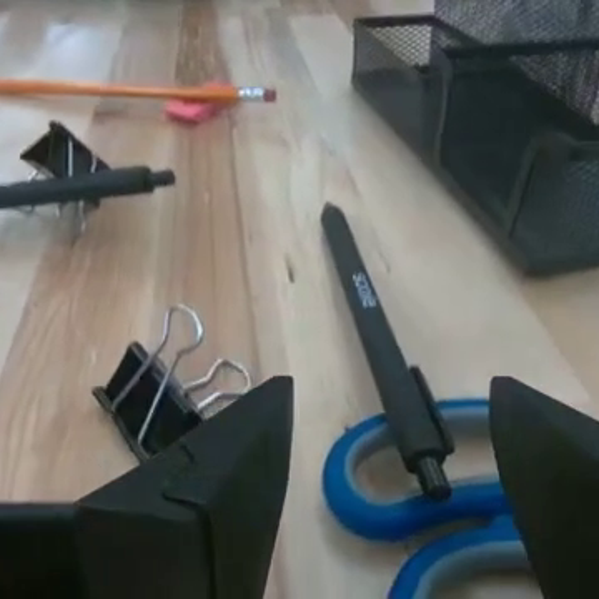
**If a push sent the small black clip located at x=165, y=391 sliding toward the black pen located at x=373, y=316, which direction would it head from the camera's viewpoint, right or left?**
Right

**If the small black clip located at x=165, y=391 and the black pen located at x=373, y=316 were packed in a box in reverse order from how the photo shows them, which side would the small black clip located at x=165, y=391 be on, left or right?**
Right

